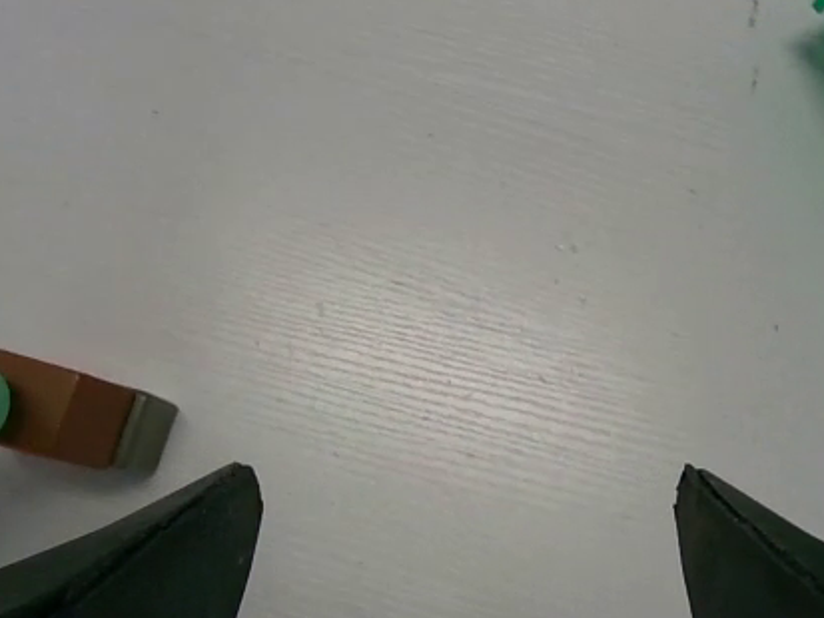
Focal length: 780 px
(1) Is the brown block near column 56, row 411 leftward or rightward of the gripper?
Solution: left
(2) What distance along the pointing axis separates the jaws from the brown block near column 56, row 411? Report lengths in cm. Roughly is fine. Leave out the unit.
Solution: 8
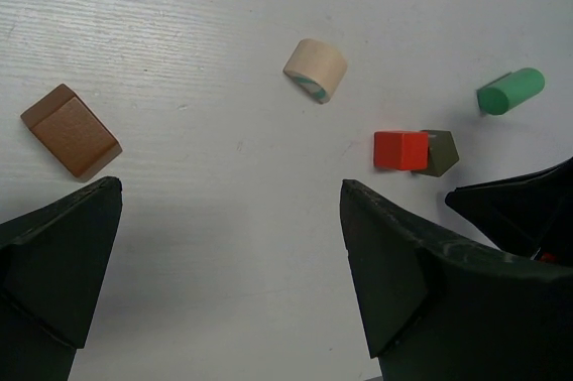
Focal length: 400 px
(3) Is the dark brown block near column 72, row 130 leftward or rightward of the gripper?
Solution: left
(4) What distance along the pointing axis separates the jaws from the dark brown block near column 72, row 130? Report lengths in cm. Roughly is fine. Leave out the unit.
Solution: 6
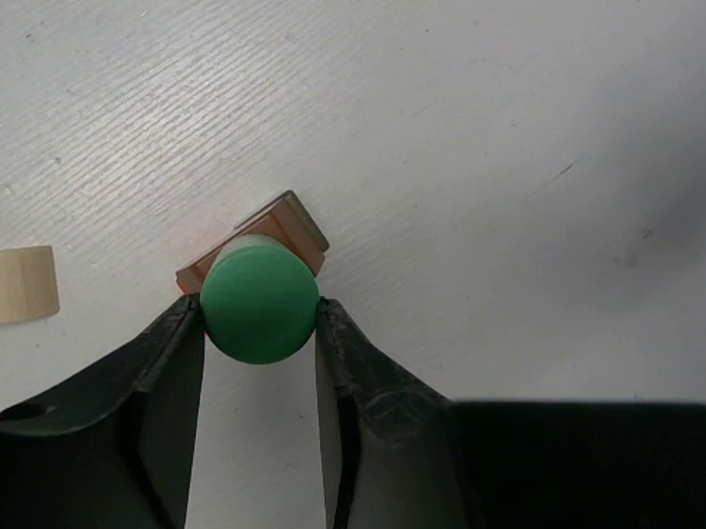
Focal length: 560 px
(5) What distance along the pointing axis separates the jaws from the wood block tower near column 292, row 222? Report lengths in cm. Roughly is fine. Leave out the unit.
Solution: 6
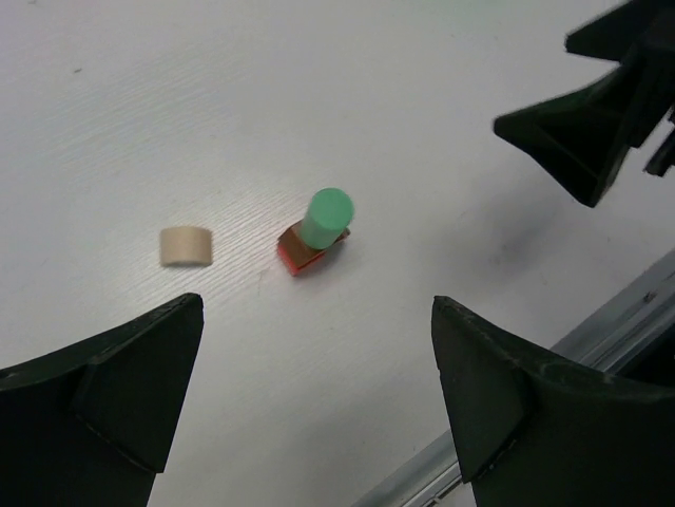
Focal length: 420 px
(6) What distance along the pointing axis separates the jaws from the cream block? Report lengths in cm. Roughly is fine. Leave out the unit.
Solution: 14
